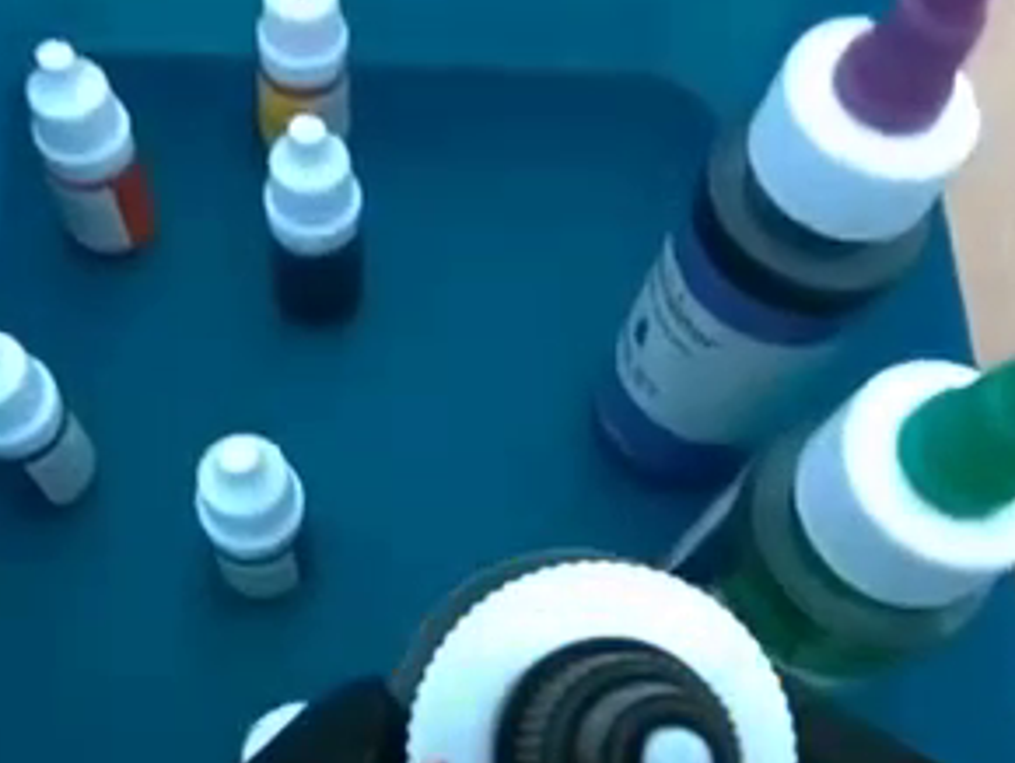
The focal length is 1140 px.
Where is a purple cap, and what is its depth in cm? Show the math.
Position in the image: (894, 71)
Edge pixels: (893, 4), (971, 43)
Size in pixels = √((971 − 893)² + (43 − 4)²) = 87 px
True size ≈ 1.0 cm
Depth = focal length × true size ÷ size in pixels = 1140 × 1.0 ÷ 87 = 13.1 cm
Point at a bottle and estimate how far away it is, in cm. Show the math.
Position in the image: (803, 232)
Edge pixels: (731, 133), (907, 266)
Size in pixels = √((907 − 731)² + (266 − 133)²) = 221 px
True size ≈ 3.2 cm
Depth = focal length × true size ÷ size in pixels = 1140 × 3.2 ÷ 221 = 16.5 cm
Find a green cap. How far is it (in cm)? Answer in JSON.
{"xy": [988, 428], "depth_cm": 11.9}
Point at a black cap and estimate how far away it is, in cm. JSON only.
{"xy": [607, 708], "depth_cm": 7.0}
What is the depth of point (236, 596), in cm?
21.8
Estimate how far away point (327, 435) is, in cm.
23.2
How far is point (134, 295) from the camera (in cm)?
24.0
